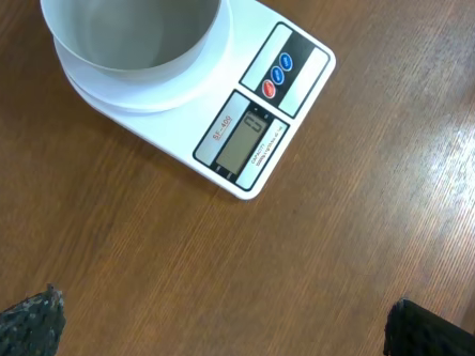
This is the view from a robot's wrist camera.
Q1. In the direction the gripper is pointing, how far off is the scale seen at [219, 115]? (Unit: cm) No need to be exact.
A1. 21

